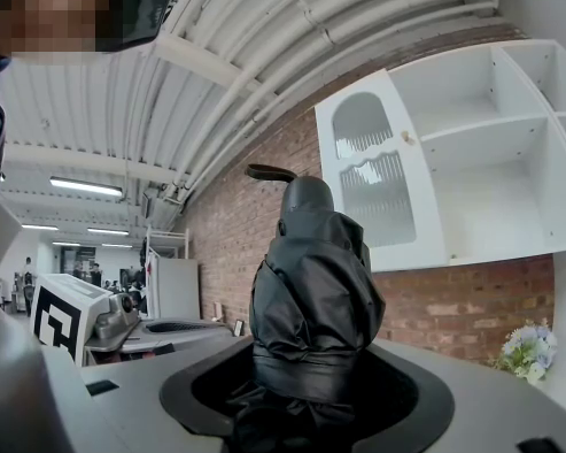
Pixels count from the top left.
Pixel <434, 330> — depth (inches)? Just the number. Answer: 17
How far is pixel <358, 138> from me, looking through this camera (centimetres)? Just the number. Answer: 48
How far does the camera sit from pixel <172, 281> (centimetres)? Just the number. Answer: 183
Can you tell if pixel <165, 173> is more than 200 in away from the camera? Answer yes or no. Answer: No
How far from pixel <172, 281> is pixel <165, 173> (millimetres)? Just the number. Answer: 1625
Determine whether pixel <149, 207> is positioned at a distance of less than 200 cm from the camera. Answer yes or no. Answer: No
